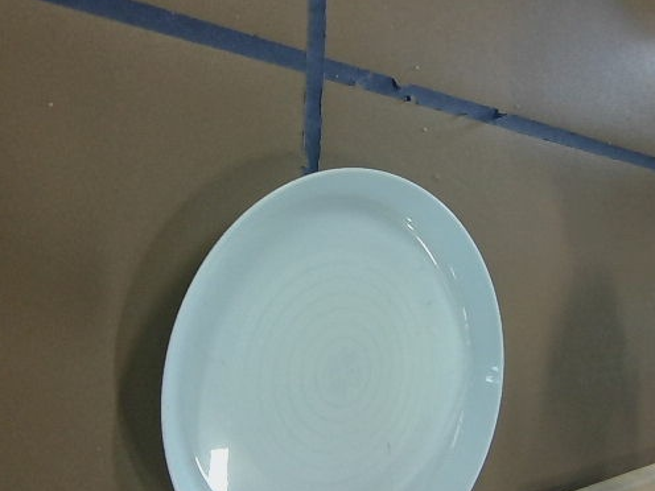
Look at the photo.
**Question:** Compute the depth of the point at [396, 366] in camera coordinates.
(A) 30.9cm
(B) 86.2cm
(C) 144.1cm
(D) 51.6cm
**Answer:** (A)

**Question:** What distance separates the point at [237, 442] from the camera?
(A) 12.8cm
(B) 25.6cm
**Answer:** (B)

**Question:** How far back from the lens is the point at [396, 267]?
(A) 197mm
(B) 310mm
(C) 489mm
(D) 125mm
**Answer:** (B)

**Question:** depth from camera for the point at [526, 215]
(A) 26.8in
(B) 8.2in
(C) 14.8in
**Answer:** (C)

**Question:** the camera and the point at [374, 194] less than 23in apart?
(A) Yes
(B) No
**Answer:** (A)

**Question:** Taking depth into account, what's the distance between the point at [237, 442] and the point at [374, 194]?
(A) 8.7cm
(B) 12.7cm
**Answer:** (B)

